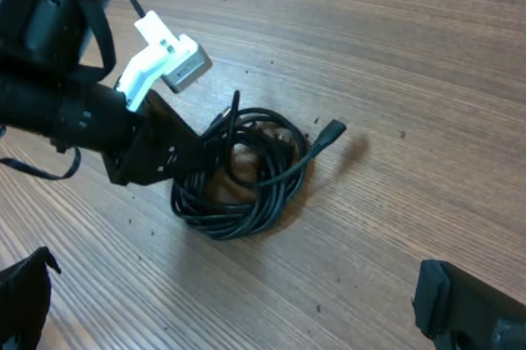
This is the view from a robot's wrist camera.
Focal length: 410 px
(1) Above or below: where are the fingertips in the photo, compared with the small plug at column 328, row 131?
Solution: below
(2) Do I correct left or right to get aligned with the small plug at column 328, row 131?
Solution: right
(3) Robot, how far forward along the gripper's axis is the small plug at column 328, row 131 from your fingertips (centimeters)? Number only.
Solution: 24.7
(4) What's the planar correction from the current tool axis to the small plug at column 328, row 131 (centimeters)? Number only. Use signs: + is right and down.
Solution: [7.6, 7.5]
